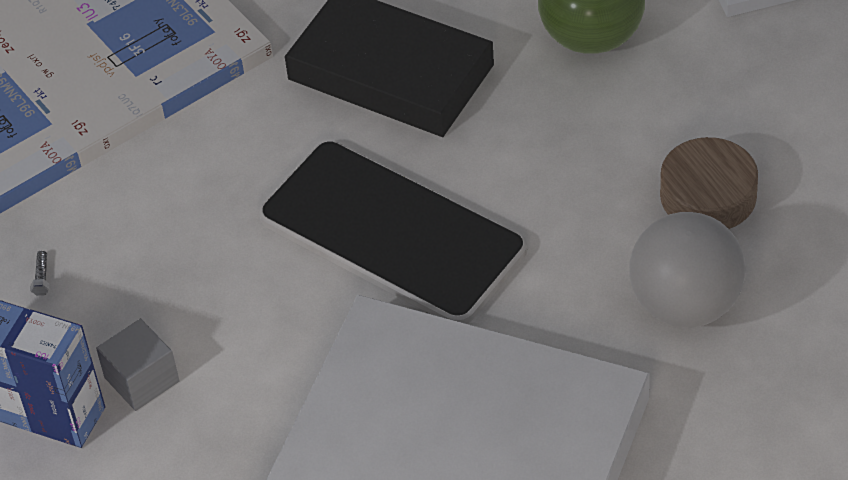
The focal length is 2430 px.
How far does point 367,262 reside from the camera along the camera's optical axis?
1338mm

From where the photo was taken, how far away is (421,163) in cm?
139.1

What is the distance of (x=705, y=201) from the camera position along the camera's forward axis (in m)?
1.33

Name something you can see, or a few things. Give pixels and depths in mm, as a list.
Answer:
- bolt (40,275): 1348 mm
- box (391,62): 1412 mm

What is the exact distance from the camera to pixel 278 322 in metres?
1.33

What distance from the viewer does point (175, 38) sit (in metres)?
1.45

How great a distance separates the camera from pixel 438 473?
1.23m

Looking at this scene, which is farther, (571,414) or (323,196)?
(323,196)

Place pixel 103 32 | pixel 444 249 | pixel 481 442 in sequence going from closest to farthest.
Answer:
pixel 481 442 < pixel 444 249 < pixel 103 32

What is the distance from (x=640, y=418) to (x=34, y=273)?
35.0 cm

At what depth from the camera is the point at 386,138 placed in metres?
1.40

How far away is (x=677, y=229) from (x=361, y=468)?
0.21m

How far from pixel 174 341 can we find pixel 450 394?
164mm

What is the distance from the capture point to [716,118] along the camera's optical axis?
1.40 metres

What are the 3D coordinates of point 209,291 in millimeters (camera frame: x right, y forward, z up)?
(-118, 1342, -28)

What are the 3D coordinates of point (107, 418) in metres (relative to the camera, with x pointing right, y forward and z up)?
(-0.168, 1.293, -0.095)

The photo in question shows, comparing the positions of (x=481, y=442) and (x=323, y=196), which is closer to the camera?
(x=481, y=442)

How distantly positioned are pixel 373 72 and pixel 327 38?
40mm
